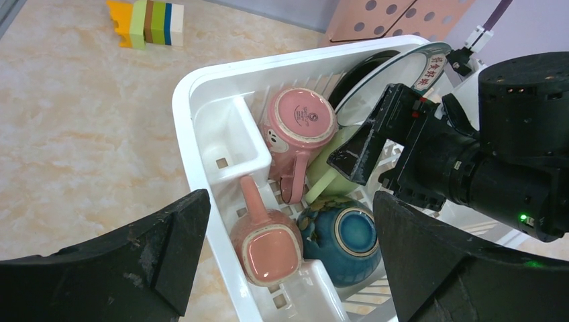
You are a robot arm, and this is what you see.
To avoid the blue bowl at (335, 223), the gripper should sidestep left.
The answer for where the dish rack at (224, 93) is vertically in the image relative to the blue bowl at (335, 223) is up.
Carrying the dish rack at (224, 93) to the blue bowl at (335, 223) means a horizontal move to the right in the frame.
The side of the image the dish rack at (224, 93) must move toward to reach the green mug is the right.
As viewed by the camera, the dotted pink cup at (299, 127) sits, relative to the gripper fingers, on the right.
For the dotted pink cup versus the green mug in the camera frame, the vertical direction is up.
